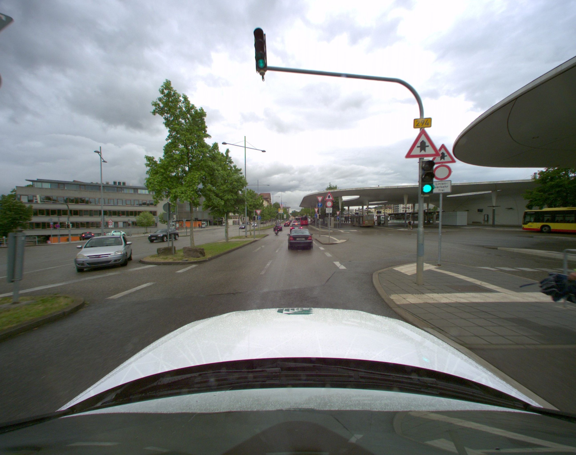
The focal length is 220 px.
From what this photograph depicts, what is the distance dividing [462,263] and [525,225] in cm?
3182

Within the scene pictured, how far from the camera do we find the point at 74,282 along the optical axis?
683cm

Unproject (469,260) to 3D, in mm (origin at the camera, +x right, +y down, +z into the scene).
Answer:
(7858, 1489, 9541)

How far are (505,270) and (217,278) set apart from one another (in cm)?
995

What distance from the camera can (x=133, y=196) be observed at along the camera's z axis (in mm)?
64295

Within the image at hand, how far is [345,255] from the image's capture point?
1113cm

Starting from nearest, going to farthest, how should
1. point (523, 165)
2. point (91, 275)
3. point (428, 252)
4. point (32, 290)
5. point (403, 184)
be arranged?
1. point (32, 290)
2. point (91, 275)
3. point (428, 252)
4. point (523, 165)
5. point (403, 184)

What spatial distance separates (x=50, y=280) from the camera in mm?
7391

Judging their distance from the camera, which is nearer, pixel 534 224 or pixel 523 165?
pixel 523 165

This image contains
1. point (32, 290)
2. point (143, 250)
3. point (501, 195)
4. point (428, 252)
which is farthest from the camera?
point (501, 195)

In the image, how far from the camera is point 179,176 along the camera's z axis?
434 inches

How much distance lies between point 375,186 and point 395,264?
34.6 m

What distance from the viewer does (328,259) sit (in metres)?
10.00

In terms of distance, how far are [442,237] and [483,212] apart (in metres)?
43.6

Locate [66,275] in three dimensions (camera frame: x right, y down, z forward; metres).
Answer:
(-8.51, 1.84, 8.14)

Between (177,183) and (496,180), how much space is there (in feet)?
145

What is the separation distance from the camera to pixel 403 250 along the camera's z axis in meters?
12.1

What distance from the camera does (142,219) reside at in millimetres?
52667

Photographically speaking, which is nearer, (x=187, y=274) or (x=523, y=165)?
(x=187, y=274)

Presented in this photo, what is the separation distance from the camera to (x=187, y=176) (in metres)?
10.9

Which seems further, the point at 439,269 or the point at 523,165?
the point at 523,165

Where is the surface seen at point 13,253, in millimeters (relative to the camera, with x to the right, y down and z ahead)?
(-5605, 533, 4328)

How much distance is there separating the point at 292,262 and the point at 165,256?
669 centimetres
